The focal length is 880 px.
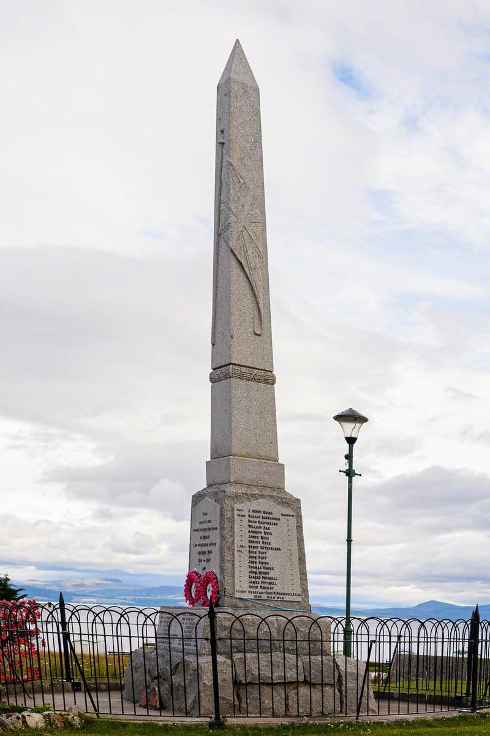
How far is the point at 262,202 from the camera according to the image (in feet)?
43.4

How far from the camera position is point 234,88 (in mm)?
13234

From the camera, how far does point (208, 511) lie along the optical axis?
39.0 feet

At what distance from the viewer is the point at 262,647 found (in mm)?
10852

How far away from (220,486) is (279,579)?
4.86 ft

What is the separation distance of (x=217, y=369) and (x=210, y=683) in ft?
14.2

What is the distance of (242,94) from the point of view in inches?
525

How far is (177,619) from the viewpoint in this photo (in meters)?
11.5

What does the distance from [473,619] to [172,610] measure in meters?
4.17

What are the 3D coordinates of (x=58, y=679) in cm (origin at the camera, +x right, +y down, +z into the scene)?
(-295, 493, 1388)

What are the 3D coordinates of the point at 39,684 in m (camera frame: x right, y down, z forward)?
(-3.14, 4.84, 13.39)

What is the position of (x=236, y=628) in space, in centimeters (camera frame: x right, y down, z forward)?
(-10, 321, 1079)

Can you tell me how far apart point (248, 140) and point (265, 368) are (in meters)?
3.52

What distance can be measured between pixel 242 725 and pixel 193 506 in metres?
3.44

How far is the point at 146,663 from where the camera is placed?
1141cm

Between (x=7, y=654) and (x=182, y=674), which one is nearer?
(x=182, y=674)

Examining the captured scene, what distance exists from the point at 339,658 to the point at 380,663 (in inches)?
101

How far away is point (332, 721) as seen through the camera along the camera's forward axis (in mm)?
10234

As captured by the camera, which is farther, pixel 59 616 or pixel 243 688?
pixel 59 616

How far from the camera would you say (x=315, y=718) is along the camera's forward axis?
33.9ft
